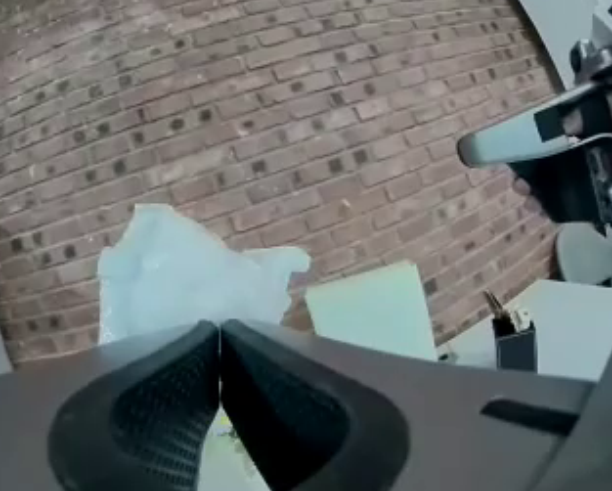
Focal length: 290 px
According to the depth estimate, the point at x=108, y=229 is 63.8cm from the camera.
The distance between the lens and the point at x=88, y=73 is 57.7cm.
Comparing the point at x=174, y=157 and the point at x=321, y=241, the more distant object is the point at x=321, y=241.
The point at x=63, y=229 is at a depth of 60.1cm.
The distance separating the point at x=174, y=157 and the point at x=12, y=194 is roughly 49.7cm.
